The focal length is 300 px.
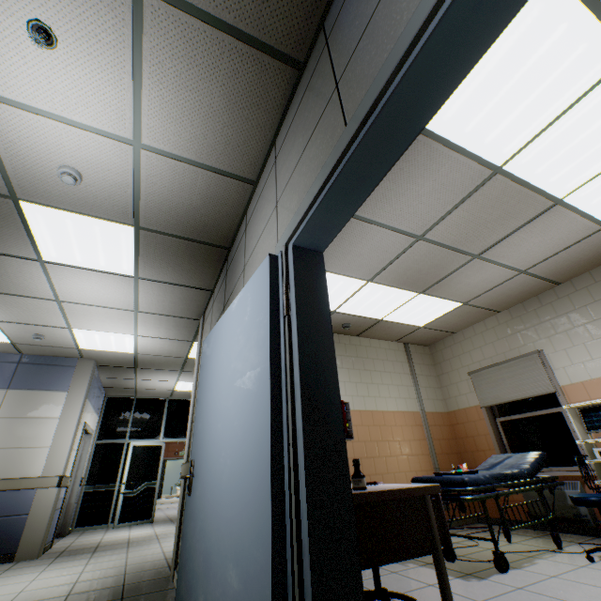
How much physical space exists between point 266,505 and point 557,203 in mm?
4007

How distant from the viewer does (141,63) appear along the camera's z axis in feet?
6.36

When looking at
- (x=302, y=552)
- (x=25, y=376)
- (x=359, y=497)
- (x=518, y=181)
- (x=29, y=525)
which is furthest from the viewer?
(x=25, y=376)

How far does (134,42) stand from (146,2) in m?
0.24

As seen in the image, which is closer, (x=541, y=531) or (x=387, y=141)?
(x=387, y=141)

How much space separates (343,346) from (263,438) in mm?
4703

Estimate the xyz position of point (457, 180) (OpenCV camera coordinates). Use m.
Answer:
(1.51, -1.15, 2.88)

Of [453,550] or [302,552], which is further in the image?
[453,550]

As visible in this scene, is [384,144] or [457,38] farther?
[384,144]

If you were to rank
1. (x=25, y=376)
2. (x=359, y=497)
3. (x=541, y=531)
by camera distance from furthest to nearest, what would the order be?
(x=25, y=376) > (x=541, y=531) > (x=359, y=497)

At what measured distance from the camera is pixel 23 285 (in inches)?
155

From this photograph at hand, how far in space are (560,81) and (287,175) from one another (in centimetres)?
210

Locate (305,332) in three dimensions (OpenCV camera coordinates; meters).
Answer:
(0.02, 0.15, 1.44)

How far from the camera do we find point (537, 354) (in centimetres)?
488

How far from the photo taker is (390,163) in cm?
127

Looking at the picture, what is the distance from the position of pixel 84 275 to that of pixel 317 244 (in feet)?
11.7

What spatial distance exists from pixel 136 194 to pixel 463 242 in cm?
367

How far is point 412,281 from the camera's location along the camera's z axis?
174 inches

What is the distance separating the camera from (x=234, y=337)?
1.96m

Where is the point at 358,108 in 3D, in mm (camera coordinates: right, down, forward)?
(227, -754, 1180)

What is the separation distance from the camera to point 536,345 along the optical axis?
194 inches

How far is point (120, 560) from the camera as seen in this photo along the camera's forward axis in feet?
14.3

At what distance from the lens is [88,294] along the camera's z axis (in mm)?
4219
